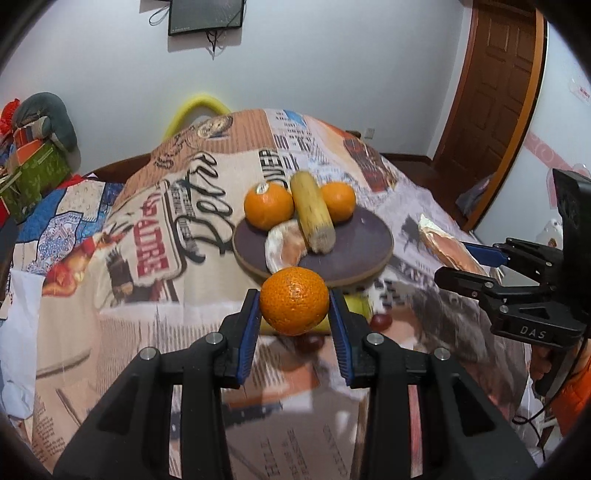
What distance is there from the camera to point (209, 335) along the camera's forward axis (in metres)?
0.076

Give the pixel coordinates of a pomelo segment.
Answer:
(284, 250)

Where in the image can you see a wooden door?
(491, 111)

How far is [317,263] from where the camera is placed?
0.247 m

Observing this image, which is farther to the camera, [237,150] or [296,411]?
[237,150]

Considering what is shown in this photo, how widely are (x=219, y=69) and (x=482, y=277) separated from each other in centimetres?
141.8

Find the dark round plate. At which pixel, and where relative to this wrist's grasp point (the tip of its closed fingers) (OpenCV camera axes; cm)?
(365, 244), offset (8.5, -2.7, 13.8)

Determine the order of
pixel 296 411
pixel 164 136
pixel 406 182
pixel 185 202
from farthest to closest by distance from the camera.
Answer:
pixel 164 136
pixel 406 182
pixel 185 202
pixel 296 411

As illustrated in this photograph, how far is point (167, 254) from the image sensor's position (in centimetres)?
23.6

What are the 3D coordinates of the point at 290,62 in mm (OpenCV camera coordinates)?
(-37, -1059, 1065)

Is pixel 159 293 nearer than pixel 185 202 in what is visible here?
Yes

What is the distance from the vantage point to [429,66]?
49.10 inches

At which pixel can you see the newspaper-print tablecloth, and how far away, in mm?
(147, 258), 224 mm

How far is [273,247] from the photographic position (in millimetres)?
228

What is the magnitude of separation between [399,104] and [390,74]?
299 millimetres

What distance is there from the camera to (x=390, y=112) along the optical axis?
60.85 inches

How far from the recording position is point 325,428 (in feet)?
0.419

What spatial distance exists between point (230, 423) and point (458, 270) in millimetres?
208

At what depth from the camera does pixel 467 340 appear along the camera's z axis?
0.596ft

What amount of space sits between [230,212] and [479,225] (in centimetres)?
143.7

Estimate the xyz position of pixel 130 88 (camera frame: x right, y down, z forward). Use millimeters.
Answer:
(-940, -849, 807)
